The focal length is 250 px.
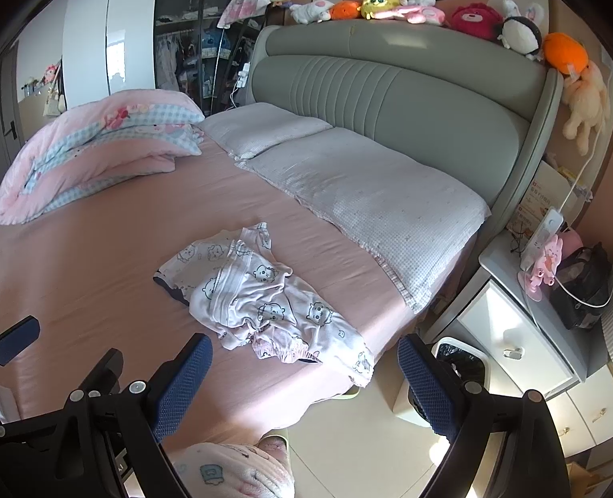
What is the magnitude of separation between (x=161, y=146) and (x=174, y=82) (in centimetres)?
141.7

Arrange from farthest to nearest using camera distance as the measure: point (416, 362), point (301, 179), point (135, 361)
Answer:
point (301, 179)
point (135, 361)
point (416, 362)

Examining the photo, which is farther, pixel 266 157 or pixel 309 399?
pixel 266 157

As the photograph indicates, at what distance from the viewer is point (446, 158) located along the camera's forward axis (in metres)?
0.598

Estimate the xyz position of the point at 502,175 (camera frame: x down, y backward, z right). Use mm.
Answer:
(-204, -478, 509)

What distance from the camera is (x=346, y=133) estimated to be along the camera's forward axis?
2.665 feet

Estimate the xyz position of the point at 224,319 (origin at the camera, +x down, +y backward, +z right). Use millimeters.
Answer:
(98, -325, -116)

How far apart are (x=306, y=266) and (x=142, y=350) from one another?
12.86 inches

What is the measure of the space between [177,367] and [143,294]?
40.1cm

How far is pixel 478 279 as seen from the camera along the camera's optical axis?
0.501 m

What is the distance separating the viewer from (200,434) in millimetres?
233

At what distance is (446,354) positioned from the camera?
568mm

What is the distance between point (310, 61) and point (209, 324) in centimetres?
110.8

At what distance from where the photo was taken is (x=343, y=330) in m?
0.325

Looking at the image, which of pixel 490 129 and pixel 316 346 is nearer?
pixel 316 346

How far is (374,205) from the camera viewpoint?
1.651ft

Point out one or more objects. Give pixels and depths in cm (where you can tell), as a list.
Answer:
- grey padded headboard (408, 87): 60.4 cm
- white nightstand (519, 328)

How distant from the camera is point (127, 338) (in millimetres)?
317
